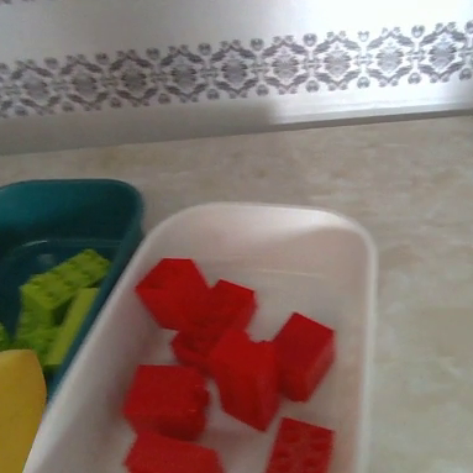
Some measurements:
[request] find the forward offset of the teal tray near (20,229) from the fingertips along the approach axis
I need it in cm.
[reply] 30.8 cm
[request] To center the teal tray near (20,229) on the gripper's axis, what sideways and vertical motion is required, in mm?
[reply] 232 mm to the left / 146 mm down
